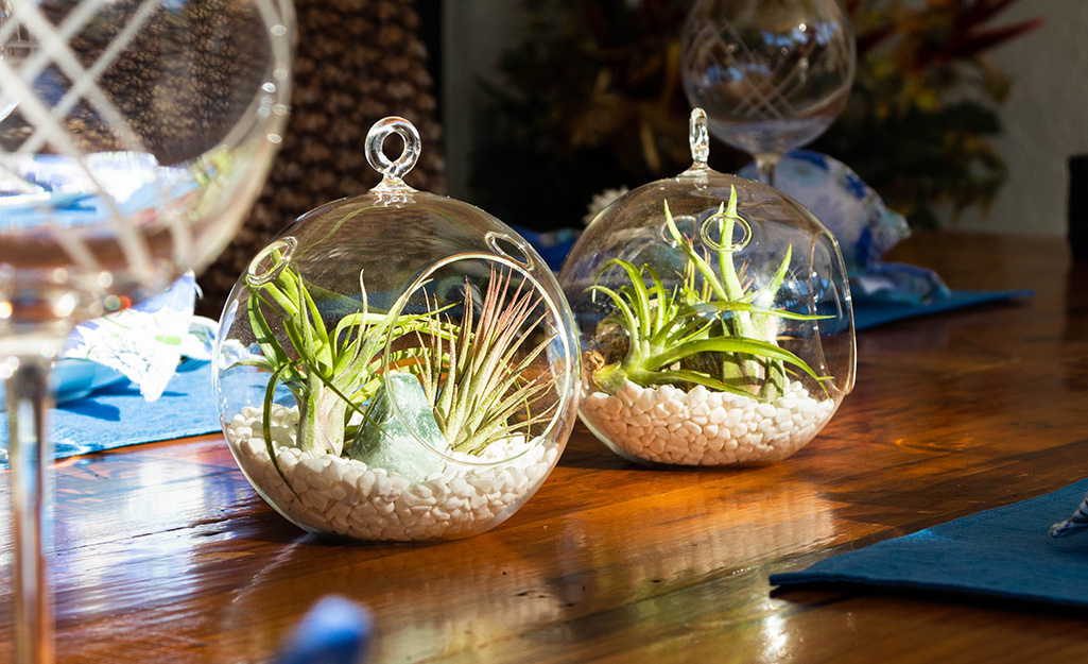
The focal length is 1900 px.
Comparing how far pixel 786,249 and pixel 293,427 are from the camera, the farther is pixel 786,249.
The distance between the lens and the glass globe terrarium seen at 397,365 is 63.4cm.
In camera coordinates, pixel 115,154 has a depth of 45.8cm.
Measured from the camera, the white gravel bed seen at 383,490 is 62.5cm away.
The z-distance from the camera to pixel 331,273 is 64.8cm.
